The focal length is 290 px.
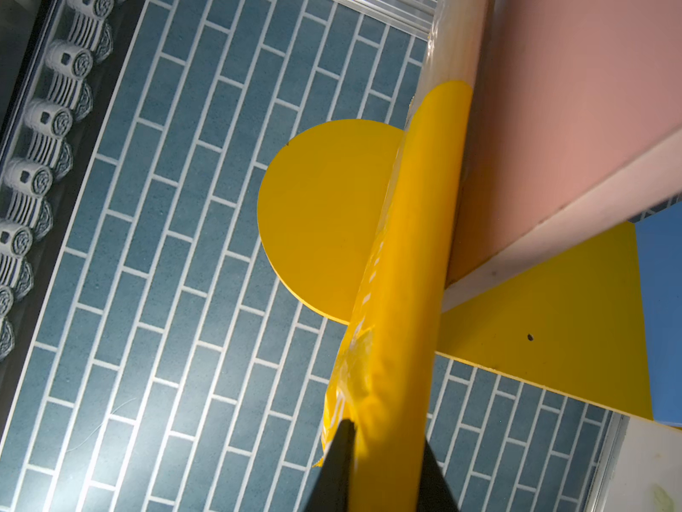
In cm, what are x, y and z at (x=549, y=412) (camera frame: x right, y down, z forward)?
(33.9, 23.7, 42.5)

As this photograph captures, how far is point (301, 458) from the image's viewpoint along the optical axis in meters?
0.428

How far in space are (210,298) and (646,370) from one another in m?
0.514

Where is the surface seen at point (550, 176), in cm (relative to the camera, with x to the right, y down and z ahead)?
(4.8, -1.7, 6.2)

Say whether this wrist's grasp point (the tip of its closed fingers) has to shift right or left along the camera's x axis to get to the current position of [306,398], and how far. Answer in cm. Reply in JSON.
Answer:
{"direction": "left", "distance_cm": 5.8}

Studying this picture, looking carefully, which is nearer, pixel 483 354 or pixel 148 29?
pixel 483 354

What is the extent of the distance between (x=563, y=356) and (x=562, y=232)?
0.250m

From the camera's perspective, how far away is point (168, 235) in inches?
17.09

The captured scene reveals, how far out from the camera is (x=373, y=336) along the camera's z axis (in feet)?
0.219

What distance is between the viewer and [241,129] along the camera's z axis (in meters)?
0.436

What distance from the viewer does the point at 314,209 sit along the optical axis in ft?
0.856

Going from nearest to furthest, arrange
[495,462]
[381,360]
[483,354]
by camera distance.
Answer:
1. [381,360]
2. [483,354]
3. [495,462]

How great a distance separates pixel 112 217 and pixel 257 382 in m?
0.290

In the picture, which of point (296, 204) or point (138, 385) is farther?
point (138, 385)

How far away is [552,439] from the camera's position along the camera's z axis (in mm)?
424

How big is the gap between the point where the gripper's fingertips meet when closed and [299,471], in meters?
0.423

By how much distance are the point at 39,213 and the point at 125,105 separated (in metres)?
0.175

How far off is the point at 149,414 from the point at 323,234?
15.03 inches

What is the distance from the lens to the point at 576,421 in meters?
0.424

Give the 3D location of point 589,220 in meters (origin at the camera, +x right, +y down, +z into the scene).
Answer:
(0.054, -0.007, 0.057)

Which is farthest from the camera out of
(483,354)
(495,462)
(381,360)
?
(495,462)

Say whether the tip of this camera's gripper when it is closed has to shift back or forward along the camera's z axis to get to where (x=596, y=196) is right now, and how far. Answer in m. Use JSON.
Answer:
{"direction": "back", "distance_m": 0.040}

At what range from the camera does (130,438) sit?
43.3 centimetres

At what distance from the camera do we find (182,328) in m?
0.432

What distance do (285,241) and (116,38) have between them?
1.361 ft

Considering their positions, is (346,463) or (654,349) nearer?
(346,463)

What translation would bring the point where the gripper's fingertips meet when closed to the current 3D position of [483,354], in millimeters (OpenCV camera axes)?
(114, 26, 143)
